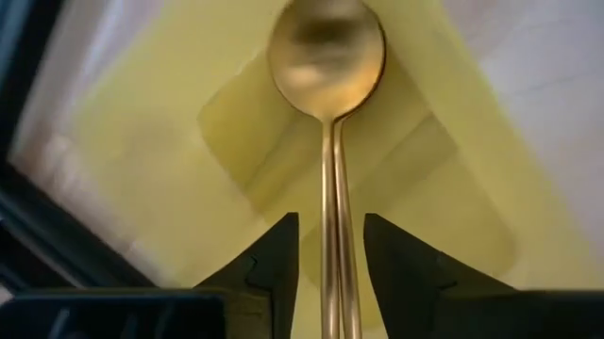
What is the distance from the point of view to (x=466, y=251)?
161 mm

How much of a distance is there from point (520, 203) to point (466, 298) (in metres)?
0.126

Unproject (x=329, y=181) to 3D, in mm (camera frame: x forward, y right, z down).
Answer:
(133, 11, 4)

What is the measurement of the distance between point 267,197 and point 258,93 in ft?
0.189

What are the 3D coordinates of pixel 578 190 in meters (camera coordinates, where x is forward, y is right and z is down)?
(0.142, 0.128, 0.009)

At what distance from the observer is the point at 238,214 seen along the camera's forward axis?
0.182 metres

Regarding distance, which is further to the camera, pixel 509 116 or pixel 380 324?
pixel 380 324

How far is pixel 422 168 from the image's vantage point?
15.3cm

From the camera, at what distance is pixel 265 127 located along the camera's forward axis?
164 millimetres

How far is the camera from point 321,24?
5.18 inches

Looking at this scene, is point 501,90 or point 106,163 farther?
point 106,163

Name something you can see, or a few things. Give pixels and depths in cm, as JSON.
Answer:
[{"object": "yellow bin", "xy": [142, 151], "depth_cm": 18.4}, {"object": "gold spoon", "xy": [330, 113], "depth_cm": 13.5}]

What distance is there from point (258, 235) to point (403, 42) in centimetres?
13.0

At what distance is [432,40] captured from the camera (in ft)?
0.447

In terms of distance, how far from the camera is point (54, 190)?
207 mm

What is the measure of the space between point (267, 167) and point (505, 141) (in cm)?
11.8

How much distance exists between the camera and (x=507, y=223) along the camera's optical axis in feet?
0.500

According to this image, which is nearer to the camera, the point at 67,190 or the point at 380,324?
the point at 380,324
